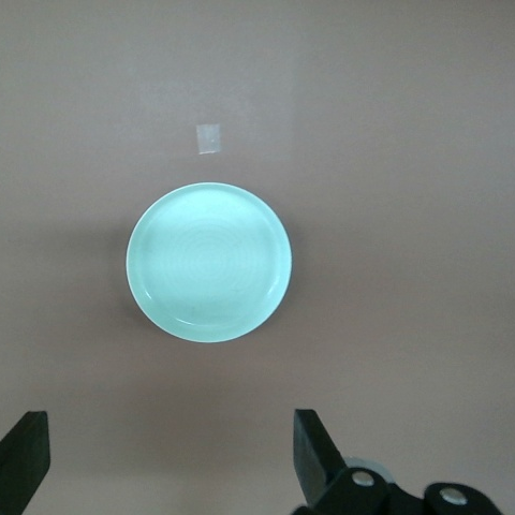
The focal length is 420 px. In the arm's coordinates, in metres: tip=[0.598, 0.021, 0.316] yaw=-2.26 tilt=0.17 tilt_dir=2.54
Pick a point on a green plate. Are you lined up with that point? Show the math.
Green plate: pixel (209, 252)
Going straight down, the gripper lands at: (183, 244)
Gap right in the picture ≈ 0.030 m
Gap up in the picture ≈ -0.009 m
Picture right, in the arm's axes = (cos(yaw), sin(yaw)) = (cos(-2.26), sin(-2.26)) = (-0.636, -0.772)
Picture up, in the arm's axes = (-sin(yaw), cos(yaw)) = (0.772, -0.636)
Move = gap right × picture right + gap up × picture up = 0.030 × (-0.636, -0.772) + (-0.009) × (0.772, -0.636) = (-0.026, -0.017) m
Goal = tip + move = (0.598, 0.021) + (-0.026, -0.017) = (0.572, 0.004) m
Distance to move = √((-0.026)² + (-0.017)²) = 0.031 m
Lined up (within 0.02 m)? 0.031 ≥ 0.02, so no
